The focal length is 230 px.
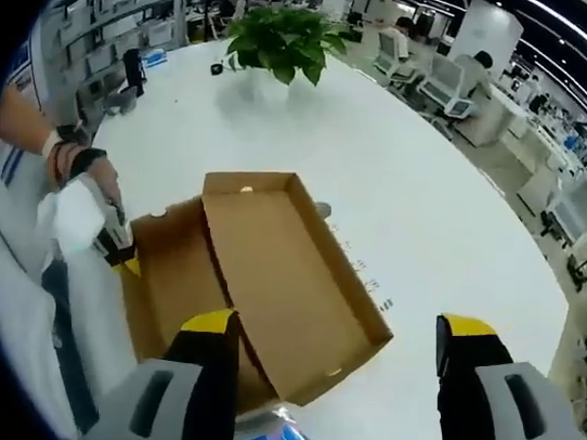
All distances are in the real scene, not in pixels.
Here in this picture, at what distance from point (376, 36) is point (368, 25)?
529 mm

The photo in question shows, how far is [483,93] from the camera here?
1614mm

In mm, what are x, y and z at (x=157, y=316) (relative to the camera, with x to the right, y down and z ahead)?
(-219, 150, 289)

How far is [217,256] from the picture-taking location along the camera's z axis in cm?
27.2

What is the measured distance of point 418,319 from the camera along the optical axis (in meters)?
0.318

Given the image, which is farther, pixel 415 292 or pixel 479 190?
pixel 479 190

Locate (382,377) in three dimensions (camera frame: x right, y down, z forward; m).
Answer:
(0.124, 0.243, 0.266)

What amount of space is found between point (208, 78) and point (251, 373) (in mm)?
982

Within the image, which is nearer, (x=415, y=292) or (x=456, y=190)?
(x=415, y=292)

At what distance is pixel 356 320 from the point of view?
28.8 centimetres

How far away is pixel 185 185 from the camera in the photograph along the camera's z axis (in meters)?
0.448

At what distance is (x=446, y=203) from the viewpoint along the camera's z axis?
1.548ft

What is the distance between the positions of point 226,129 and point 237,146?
88mm

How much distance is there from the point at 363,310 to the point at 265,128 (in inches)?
19.60

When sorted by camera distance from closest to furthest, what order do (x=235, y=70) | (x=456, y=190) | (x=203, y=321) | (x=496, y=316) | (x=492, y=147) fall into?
1. (x=203, y=321)
2. (x=496, y=316)
3. (x=456, y=190)
4. (x=235, y=70)
5. (x=492, y=147)

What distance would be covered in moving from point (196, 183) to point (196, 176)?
0.91 inches

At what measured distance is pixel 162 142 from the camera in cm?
52.7

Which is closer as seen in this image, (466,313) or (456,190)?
(466,313)

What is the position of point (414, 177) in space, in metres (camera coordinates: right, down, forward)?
(0.302, -0.109, 0.512)

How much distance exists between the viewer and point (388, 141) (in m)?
0.589

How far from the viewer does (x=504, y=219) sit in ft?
1.503

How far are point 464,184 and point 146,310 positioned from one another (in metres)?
0.796

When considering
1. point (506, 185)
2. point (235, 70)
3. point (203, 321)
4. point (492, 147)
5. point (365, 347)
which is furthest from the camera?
point (492, 147)
